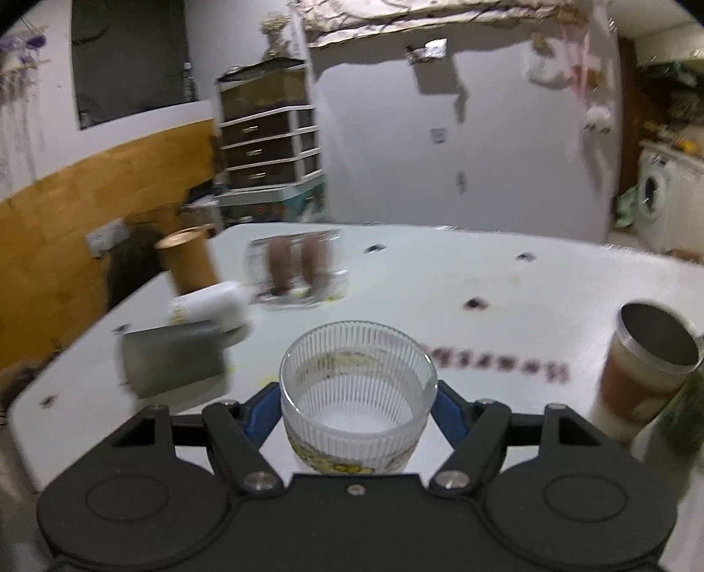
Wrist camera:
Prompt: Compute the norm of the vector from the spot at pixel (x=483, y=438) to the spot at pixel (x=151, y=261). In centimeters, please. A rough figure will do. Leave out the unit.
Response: 113

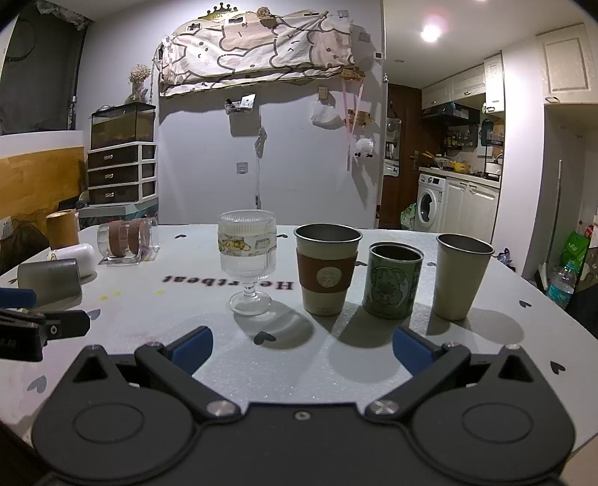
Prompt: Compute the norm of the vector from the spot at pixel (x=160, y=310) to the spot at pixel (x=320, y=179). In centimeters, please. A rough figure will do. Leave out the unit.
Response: 110

